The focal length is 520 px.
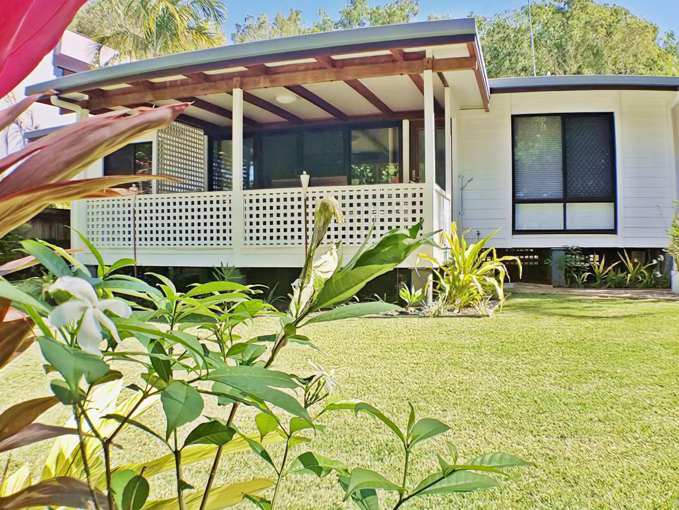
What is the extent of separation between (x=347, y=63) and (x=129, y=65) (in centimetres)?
210

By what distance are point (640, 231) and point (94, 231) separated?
21.6 feet

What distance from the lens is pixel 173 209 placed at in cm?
578

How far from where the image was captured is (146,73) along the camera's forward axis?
16.5 feet

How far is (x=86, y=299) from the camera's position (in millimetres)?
269

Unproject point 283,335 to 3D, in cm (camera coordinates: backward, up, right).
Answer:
(-38, -6, -4)

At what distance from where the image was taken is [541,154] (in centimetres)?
678

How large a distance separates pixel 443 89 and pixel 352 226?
84.7 inches

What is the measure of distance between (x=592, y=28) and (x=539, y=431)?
16.0ft

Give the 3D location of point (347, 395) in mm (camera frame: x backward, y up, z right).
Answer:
(-2187, -585, 33)

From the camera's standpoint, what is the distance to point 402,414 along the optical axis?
6.59 feet

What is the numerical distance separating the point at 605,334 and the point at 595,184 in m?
4.11

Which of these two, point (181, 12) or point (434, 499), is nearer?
point (434, 499)

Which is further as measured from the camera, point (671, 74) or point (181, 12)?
point (671, 74)

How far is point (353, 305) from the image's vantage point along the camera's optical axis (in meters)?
0.38

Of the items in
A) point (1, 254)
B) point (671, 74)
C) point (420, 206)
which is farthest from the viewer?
point (671, 74)

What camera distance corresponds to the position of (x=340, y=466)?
484mm

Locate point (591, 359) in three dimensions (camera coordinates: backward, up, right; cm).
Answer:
(-266, -53, 128)

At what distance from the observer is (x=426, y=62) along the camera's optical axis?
4.73m

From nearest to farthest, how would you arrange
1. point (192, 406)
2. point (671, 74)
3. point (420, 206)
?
point (192, 406), point (420, 206), point (671, 74)

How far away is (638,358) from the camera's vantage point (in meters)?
2.64

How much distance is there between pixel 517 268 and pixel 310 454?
21.7ft

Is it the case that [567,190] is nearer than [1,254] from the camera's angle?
No
